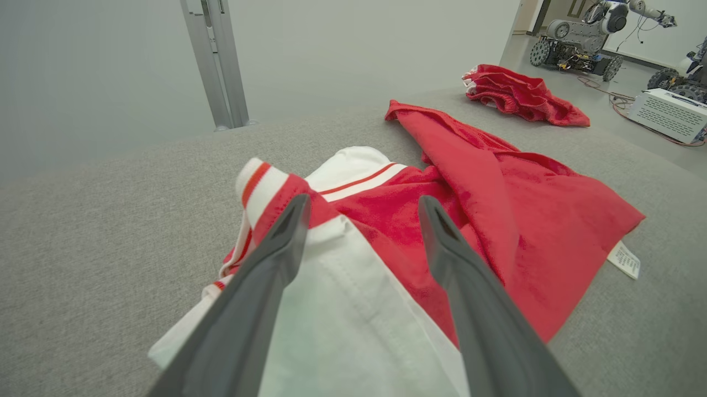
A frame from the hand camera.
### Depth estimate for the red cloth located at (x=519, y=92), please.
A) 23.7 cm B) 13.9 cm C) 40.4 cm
C) 40.4 cm

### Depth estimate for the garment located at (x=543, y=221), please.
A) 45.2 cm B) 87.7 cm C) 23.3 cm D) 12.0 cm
C) 23.3 cm

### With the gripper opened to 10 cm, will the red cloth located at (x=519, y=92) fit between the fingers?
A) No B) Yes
B) Yes

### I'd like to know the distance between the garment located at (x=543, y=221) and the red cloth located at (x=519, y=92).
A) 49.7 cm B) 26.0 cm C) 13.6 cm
B) 26.0 cm

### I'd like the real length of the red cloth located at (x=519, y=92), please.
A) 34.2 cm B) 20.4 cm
B) 20.4 cm

